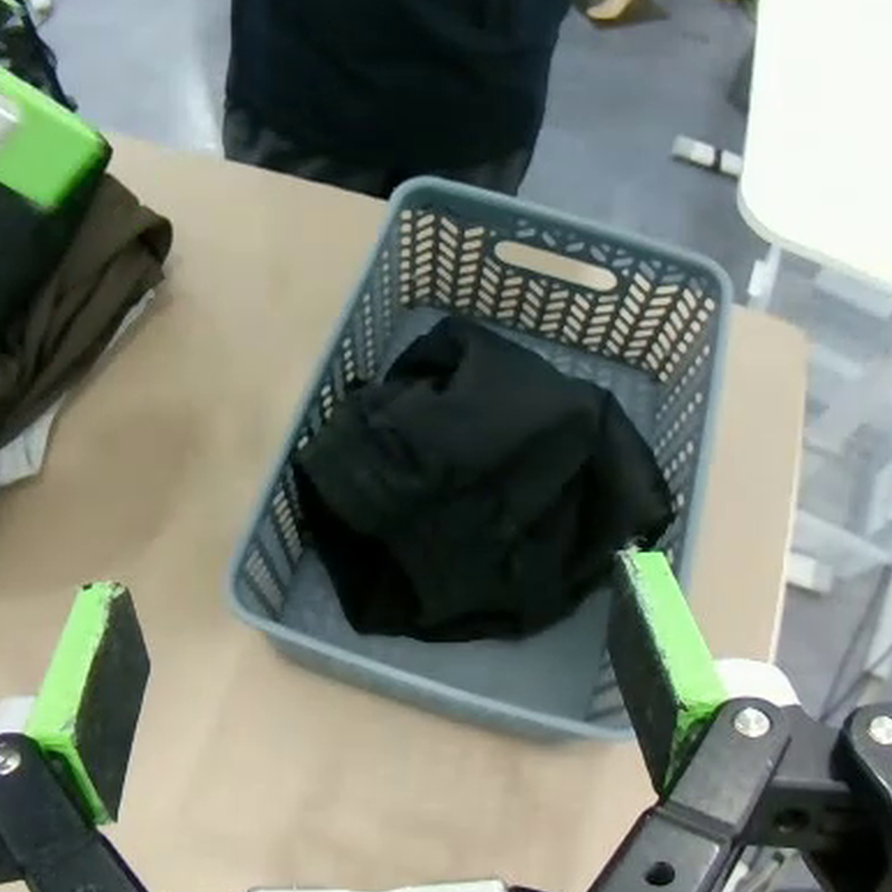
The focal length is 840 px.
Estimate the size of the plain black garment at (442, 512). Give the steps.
Actual size ≈ 19.7 cm
Opposite edges: (337, 597), (599, 388)
Apparent size = sqrt((599 - 337)^2 + (597 - 388)^2) = 335 px
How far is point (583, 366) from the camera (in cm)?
61.1
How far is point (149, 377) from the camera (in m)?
0.591
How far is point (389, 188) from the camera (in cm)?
89.6
